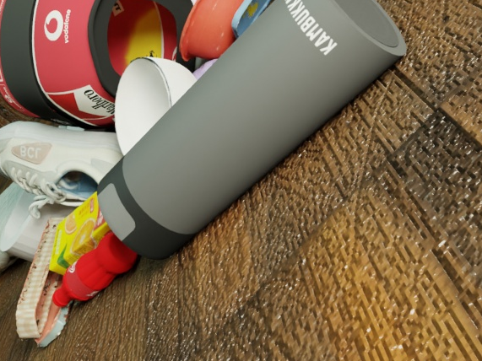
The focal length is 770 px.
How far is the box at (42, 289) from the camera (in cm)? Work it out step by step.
Endpoints: (62, 218), (21, 338)
Real size ≈ 13.5 cm
Size in the image = √((62 - 21)² + (338 - 218)²) = 127 px
Depth = focal length · real size / size in the image = 770 · 13.5 / 127 = 81.9 cm
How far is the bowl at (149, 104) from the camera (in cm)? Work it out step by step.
Endpoints: (191, 72), (119, 147)
Real size ≈ 10.2 cm
Size in the image = √((191 - 119)² + (147 - 72)²) = 104 px
Depth = focal length · real size / size in the image = 770 · 10.2 / 104 = 75.5 cm
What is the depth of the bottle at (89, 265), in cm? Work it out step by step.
Endpoints: (57, 305), (125, 245)
Real size ≈ 8.4 cm
Size in the image = √((125 - 57)² + (305 - 245)²) = 91 px
Depth = focal length · real size / size in the image = 770 · 8.4 / 91 = 71.1 cm
